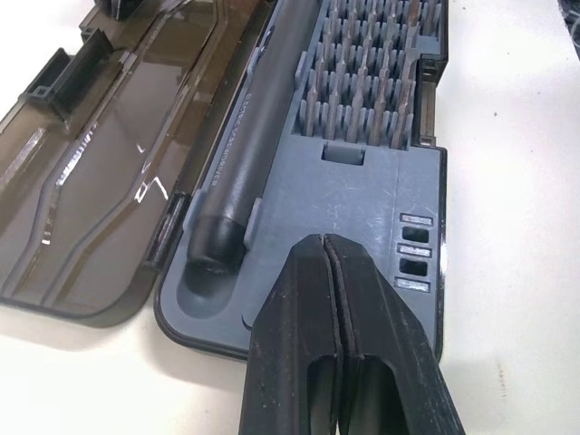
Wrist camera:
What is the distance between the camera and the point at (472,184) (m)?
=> 0.128 metres.
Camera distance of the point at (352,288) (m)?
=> 0.067 metres.
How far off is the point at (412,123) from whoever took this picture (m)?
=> 0.129 metres.
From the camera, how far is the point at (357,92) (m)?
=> 0.131 metres.
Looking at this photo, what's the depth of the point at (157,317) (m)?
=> 0.103 metres.
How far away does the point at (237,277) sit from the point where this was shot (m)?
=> 0.102 metres.
